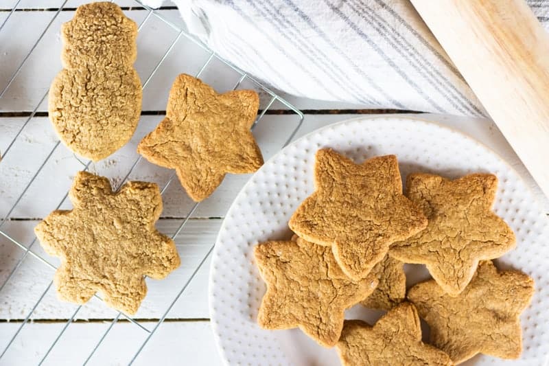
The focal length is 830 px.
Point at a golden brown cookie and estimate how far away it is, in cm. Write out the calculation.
Pixel: (108, 242)
Edges: (86, 173), (130, 313)
Apparent span = sqrt((130 - 86)**2 + (313 - 173)**2) = 147 px
Real span ~ 8.3 cm
Depth = focal length * real span / apparent span = 830 * 8.3 / 147 = 46.9 cm
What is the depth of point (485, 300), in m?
0.481
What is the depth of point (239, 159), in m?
0.474
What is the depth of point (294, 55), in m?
0.440
